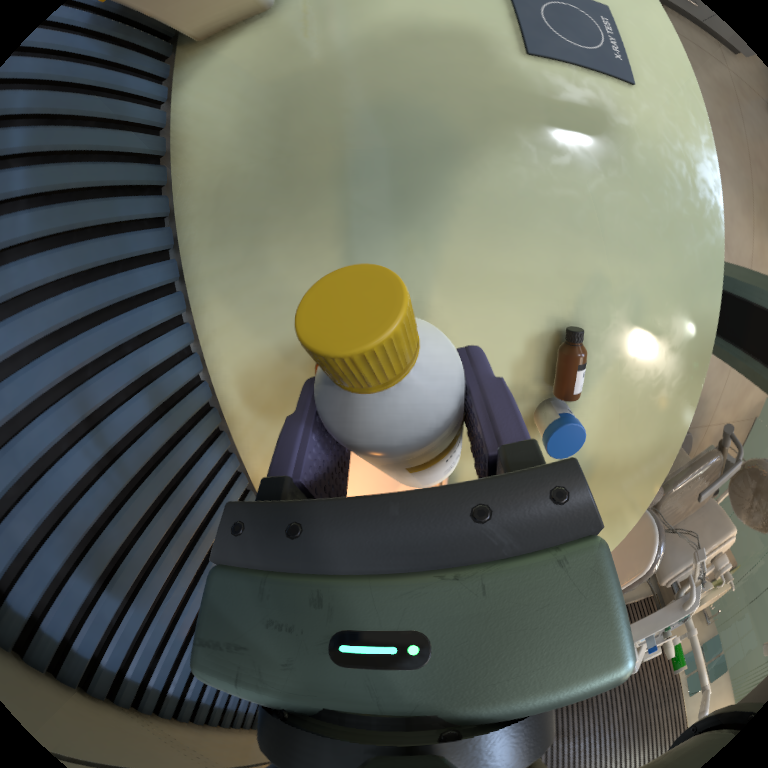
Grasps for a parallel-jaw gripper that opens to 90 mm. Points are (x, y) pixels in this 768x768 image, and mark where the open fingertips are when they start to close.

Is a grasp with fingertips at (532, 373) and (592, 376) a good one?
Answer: Yes

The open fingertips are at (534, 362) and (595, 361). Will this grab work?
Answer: Yes

